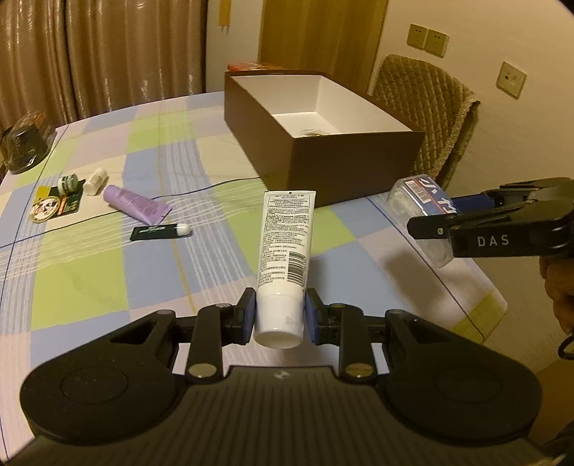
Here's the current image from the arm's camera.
Q1. Would panning the wrist camera slightly right bring the small dark green tube at [160, 231] nearer the image centre?
A1. no

Q2. Dragging both straight at the camera, does the white tube at [285, 247] reach it before the small white bottle at [95, 181]?
A2. yes

Q3. Suppose the robot is aiming for the white tube at [285, 247] but is positioned above the small white bottle at [95, 181] by mistake. To fix this, should it move left or right?
A3. right

Q4. Rotating the image by a full turn, which half holds the purple tube at [135, 204], left or right?
A4. left

Q5. If you read the photo like a line of English text, does the green jar at [68, 183] come before or after the middle?
A5. before

Q6. If the robot grabbed at the view's centre and missed the green jar at [68, 183], which way should the next attempt move, left or right?
A6. left

